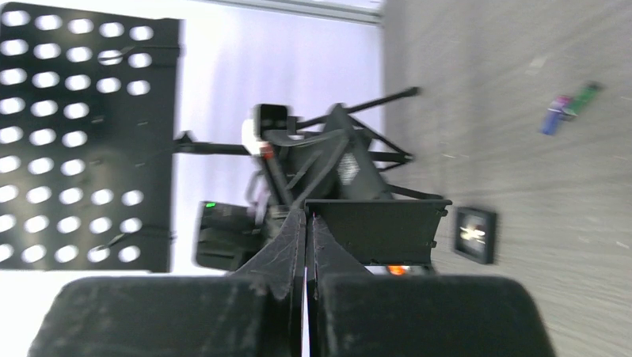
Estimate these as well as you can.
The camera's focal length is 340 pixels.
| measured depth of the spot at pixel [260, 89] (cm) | 83.3 |
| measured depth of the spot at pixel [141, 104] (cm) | 52.9 |
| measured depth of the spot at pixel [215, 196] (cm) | 80.6 |
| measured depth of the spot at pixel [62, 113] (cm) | 51.3 |
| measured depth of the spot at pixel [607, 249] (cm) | 32.0 |
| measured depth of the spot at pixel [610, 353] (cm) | 31.6 |
